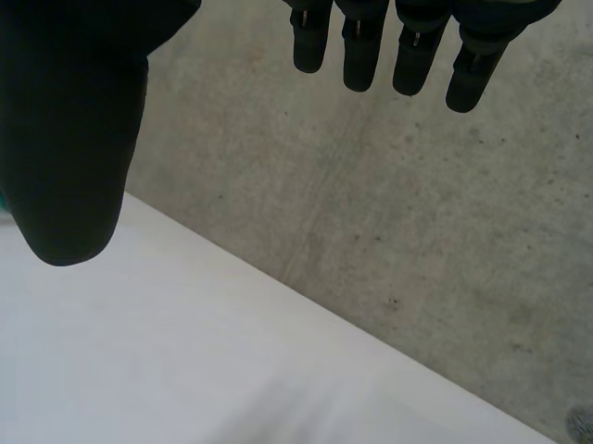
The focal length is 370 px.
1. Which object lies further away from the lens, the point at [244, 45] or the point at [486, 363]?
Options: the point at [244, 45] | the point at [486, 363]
the point at [244, 45]
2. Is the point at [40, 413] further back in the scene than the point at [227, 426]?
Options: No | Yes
No
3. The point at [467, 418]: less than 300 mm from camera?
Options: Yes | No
No
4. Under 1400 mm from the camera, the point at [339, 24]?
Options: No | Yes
Yes
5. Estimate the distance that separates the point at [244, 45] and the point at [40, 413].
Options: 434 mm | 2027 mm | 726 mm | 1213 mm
726 mm
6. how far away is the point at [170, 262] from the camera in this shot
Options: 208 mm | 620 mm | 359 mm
620 mm
